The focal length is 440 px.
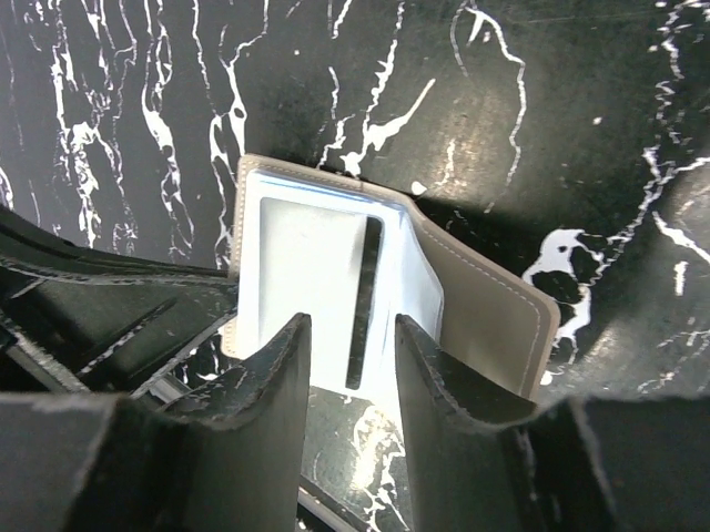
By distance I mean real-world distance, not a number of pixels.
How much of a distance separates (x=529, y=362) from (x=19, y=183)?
0.408 metres

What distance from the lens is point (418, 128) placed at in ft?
0.529

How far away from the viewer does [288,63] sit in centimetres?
18.2

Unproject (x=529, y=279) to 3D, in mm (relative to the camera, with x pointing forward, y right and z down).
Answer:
(157, 62, 3)

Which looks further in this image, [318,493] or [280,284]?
[318,493]

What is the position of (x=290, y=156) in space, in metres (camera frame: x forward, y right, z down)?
(0.197, -0.031, -0.052)

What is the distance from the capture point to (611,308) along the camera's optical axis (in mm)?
145

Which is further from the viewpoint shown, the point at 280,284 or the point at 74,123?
the point at 74,123

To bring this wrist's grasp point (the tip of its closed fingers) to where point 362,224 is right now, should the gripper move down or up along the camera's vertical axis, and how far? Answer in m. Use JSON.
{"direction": "up", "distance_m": 0.038}

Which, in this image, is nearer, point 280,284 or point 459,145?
point 459,145

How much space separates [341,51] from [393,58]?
2.3 centimetres

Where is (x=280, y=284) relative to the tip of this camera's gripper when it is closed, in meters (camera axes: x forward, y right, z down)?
(0.045, -0.034, -0.013)

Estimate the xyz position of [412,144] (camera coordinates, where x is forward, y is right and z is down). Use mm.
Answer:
(165, 20, -48)

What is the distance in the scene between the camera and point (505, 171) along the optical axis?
0.492ft

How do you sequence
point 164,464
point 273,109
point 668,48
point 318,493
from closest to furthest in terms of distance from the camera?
point 164,464, point 668,48, point 273,109, point 318,493

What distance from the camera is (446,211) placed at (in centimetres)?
16.6

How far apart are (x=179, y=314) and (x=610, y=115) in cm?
18.0

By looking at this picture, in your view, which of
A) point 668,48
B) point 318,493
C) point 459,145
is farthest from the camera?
point 318,493

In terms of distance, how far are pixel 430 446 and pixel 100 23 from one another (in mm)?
279

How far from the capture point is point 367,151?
17.5cm

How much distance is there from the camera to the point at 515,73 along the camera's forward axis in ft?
0.455

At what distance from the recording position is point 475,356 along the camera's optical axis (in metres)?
0.147

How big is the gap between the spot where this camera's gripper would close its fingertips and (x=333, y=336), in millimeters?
49

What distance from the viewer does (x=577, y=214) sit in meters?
0.142

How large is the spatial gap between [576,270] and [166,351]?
0.171 m

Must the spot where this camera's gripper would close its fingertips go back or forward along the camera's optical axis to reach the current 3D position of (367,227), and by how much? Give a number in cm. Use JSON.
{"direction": "forward", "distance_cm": 2.4}

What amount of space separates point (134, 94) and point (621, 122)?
23.8 cm
